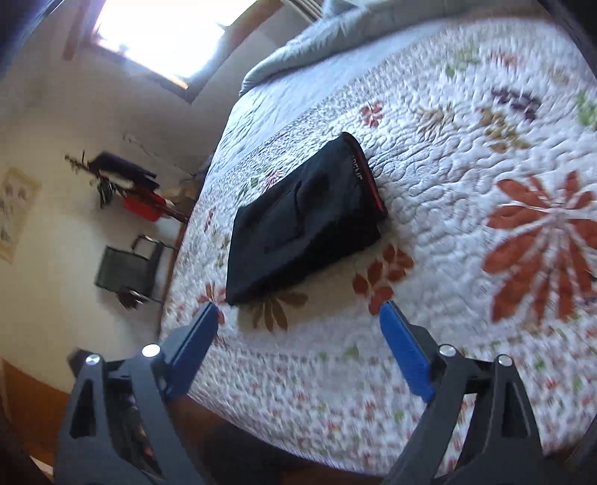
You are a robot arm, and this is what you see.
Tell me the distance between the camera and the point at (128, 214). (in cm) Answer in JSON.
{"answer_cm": 189}
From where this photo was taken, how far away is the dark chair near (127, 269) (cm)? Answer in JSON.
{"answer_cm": 169}
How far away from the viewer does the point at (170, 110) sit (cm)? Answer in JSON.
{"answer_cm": 184}
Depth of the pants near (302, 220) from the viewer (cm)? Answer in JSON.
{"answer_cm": 32}
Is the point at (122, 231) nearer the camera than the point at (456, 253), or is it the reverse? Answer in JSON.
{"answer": "point at (456, 253)"}
